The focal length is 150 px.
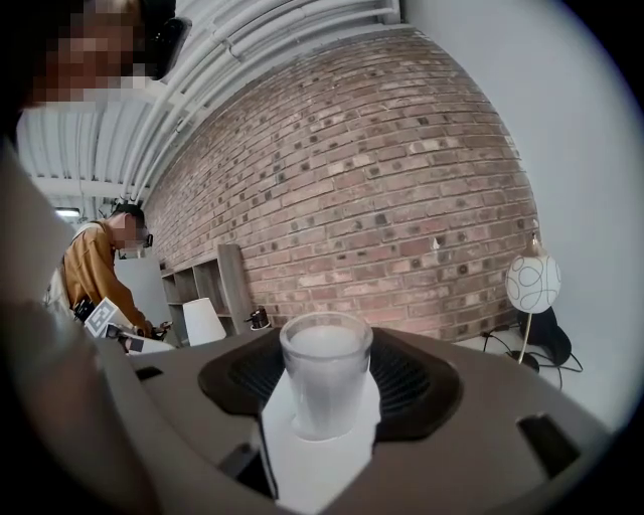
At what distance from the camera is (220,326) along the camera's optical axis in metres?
0.534

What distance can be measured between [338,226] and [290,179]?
0.998 feet

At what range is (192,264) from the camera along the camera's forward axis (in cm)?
67.1

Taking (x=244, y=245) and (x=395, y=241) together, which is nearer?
(x=395, y=241)

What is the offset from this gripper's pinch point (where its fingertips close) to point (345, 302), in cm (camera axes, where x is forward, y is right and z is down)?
(46.8, 8.9, 12.7)

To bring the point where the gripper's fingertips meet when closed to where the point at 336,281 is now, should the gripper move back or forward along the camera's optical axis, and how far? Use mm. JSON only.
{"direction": "forward", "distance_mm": 473}

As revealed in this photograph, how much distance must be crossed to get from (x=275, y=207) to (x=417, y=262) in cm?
61.3

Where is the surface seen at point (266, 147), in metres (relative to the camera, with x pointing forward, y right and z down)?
(0.641, -0.293, -0.547)

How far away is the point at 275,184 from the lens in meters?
0.636

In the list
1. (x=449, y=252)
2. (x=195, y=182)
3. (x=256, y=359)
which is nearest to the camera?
(x=256, y=359)

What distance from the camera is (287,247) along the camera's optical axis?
2.093 ft

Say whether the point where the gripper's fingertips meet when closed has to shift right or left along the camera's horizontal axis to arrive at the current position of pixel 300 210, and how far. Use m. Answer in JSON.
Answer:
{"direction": "left", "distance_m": 0.092}

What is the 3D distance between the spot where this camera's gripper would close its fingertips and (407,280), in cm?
49.1

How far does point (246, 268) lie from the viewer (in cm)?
72.8

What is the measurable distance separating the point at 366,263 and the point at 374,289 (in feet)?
0.333

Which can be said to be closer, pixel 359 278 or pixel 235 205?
pixel 359 278

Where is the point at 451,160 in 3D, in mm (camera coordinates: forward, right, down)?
(402, 460, -348)

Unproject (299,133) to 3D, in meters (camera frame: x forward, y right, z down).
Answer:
(0.579, -0.115, -0.561)

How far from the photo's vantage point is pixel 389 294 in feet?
1.702

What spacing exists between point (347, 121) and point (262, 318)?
0.910 meters

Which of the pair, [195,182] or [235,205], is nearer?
[235,205]

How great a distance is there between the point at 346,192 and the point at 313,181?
14.8 cm

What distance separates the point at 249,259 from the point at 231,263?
0.283 ft

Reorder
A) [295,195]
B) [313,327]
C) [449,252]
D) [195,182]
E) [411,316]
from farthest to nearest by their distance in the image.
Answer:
1. [195,182]
2. [295,195]
3. [411,316]
4. [449,252]
5. [313,327]

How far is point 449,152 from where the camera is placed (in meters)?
0.400

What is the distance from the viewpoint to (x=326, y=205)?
56.7 cm

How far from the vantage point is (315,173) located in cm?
57.1
